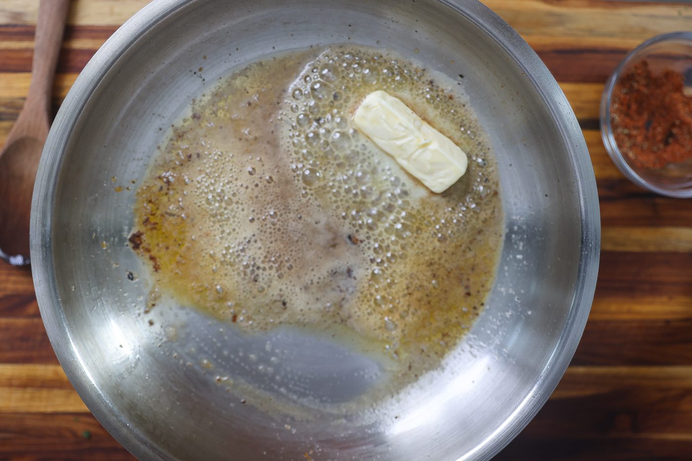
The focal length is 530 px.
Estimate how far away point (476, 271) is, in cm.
26.8
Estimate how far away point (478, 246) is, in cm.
26.8
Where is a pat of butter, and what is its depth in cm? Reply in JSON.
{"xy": [410, 141], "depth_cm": 25.3}
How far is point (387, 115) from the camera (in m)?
0.251
